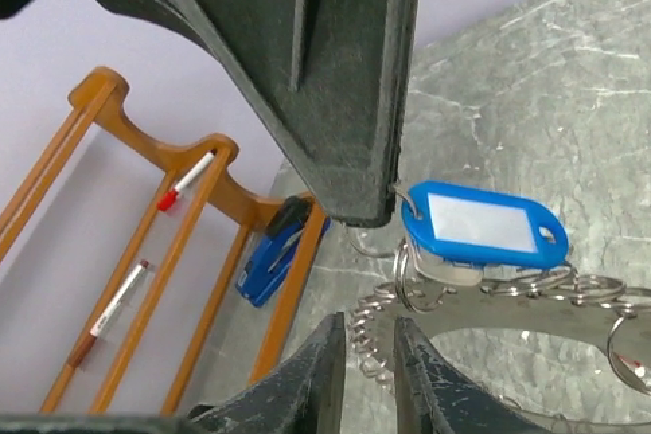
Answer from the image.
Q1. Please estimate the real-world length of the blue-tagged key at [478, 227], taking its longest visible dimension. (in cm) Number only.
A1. 4.4

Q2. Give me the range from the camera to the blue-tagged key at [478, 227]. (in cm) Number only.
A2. 13.2

